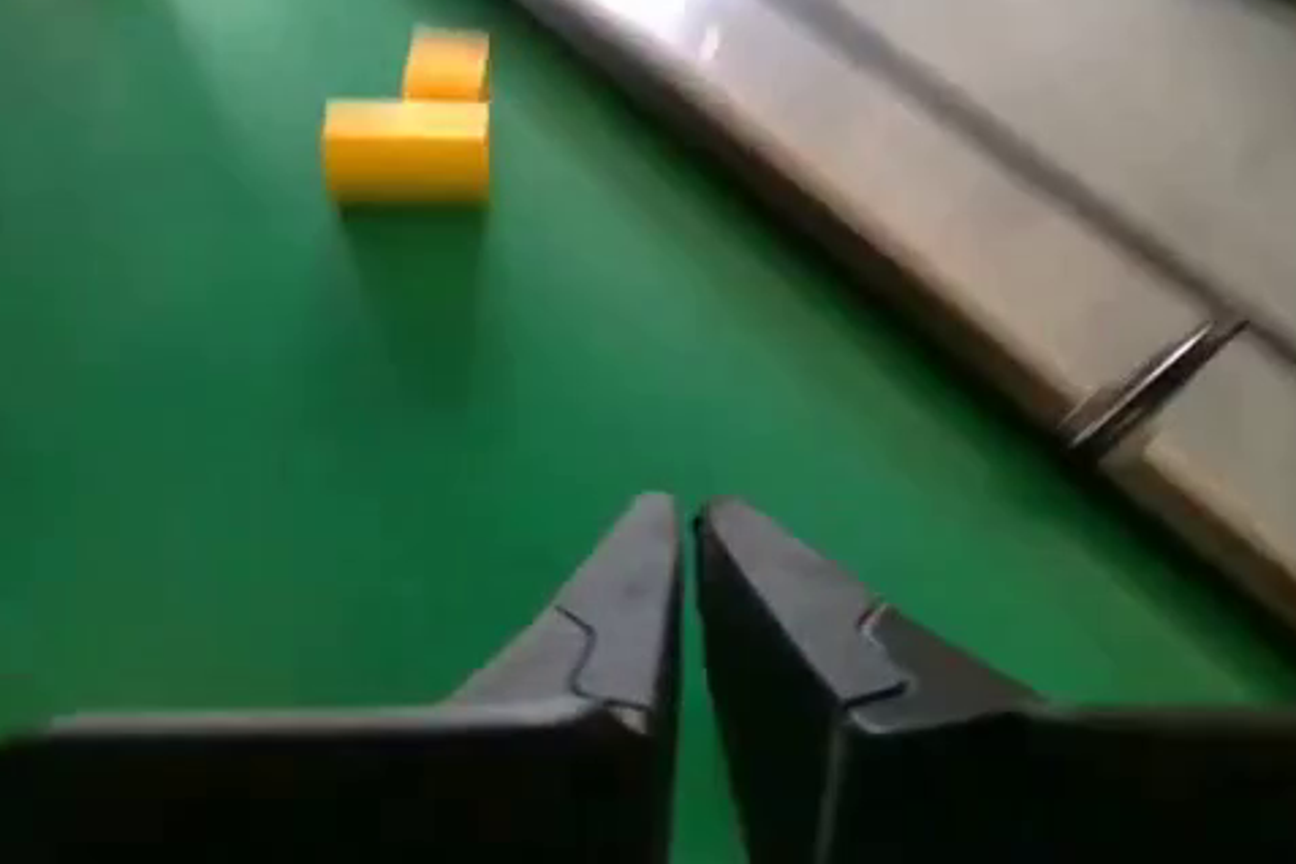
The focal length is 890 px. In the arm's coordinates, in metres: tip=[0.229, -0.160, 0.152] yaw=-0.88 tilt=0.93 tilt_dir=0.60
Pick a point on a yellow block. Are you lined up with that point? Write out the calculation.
Yellow block: pixel (400, 145)
Spot straight below the gripper: (583, 757)
Gap right in the picture ≈ -0.074 m
Gap up in the picture ≈ 0.198 m
Picture right, in the arm's axes = (cos(yaw), sin(yaw)) = (cos(-0.88), sin(-0.88)) = (0.637, -0.771)
Picture up, in the arm's axes = (-sin(yaw), cos(yaw)) = (0.771, 0.637)
Move = gap right · picture right + gap up · picture up = -0.074 · (0.637, -0.771) + 0.198 · (0.771, 0.637) = (0.106, 0.183) m
New position = tip + move = (0.229, -0.160) + (0.106, 0.183) = (0.335, 0.023) m
Length of the move = √(0.106² + 0.183²) = 0.211 m
Lined up (within 0.02 m)? 0.211 ≥ 0.02, so no
